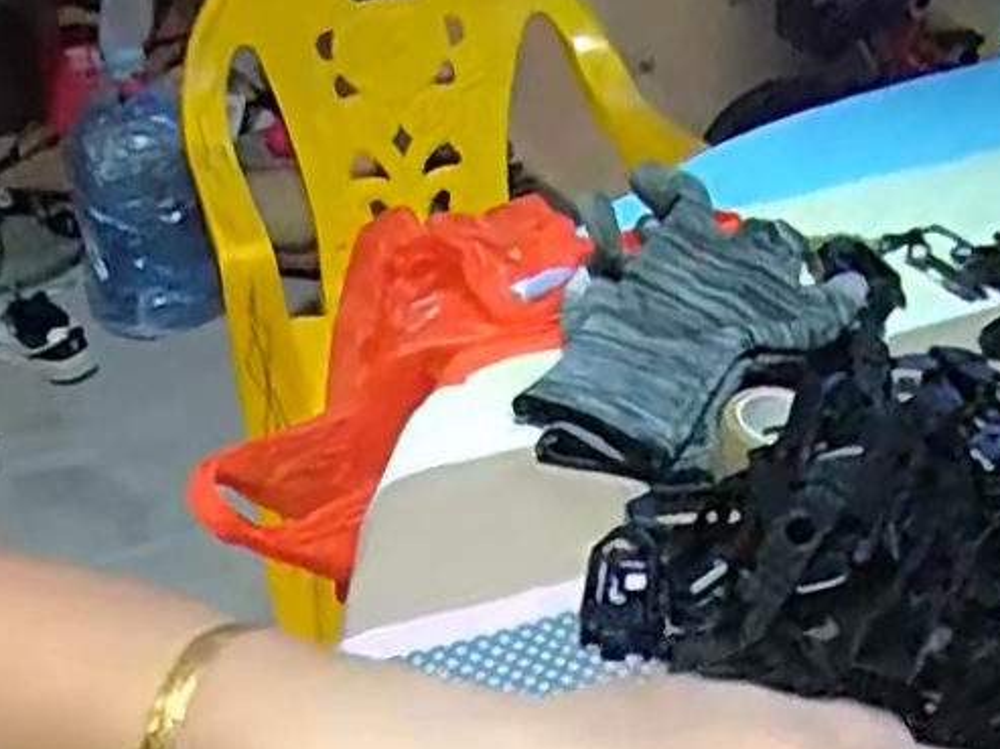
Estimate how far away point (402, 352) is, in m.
0.47
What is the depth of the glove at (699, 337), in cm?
44.7
